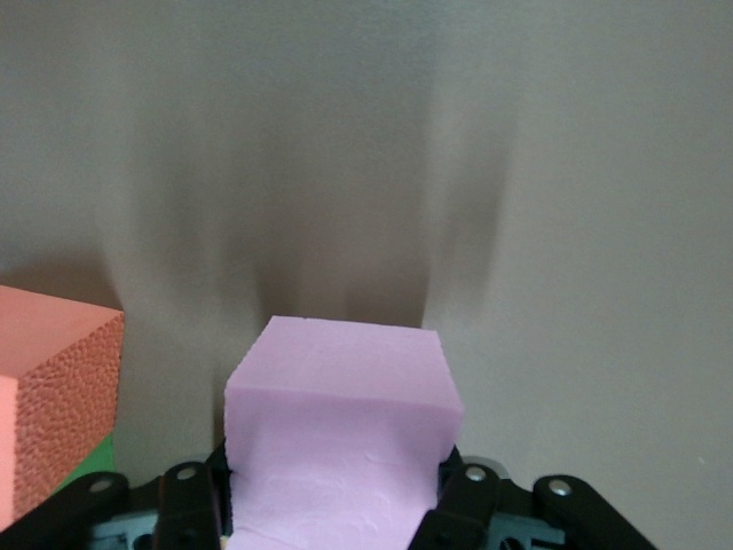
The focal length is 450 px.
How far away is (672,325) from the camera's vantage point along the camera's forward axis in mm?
190

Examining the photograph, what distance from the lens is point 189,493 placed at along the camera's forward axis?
104 mm

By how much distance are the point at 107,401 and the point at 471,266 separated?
0.165 metres

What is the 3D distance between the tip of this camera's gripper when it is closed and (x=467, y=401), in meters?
0.065

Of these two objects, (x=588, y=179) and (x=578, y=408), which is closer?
(x=588, y=179)

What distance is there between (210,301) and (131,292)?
1.31 inches

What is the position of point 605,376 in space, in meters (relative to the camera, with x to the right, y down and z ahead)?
(0.104, 0.043, 0.196)

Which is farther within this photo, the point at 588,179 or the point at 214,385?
the point at 214,385

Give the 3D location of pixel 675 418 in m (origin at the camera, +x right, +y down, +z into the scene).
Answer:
(0.140, 0.064, 0.202)

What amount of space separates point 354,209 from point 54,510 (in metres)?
0.128

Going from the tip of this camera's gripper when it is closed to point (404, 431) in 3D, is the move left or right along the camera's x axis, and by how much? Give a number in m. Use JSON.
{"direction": "right", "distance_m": 0.019}

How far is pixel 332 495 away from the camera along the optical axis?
12.1cm

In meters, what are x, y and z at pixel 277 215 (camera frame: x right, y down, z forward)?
(-0.037, -0.025, 0.177)

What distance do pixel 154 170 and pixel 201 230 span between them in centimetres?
2.9

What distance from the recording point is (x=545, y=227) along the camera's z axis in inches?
7.00

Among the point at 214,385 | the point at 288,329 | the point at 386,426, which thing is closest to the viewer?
the point at 386,426

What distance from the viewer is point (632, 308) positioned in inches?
7.38

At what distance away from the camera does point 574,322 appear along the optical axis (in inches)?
7.44

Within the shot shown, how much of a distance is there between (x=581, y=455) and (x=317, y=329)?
14.4cm

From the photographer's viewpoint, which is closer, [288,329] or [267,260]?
[288,329]

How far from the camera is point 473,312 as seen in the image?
18.8cm

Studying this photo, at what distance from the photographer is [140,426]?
0.203 meters

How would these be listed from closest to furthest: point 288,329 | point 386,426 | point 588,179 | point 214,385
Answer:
point 386,426
point 288,329
point 588,179
point 214,385

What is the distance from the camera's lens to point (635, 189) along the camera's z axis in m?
0.174

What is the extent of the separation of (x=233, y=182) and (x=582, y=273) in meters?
0.146

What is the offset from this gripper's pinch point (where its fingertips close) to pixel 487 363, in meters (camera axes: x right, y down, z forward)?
(0.062, -0.025, 0.030)

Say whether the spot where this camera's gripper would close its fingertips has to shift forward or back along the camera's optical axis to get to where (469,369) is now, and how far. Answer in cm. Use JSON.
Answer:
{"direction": "forward", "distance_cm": 3.0}
